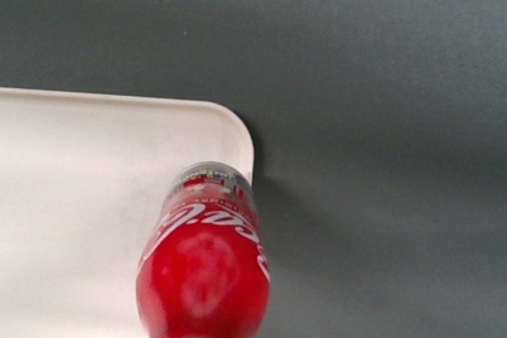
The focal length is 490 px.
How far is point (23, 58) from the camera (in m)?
0.329
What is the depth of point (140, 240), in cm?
34.3
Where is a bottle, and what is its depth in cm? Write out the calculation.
Position in the image: (204, 279)
Edge pixels: (140, 318), (261, 319)
Apparent size = √((261 − 140)² + (319 − 318)²) = 121 px
Physical size ≈ 4.0 cm
Depth = focal length × physical size ÷ apparent size = 490 × 4.0 ÷ 121 = 16.2 cm
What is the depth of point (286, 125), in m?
0.327
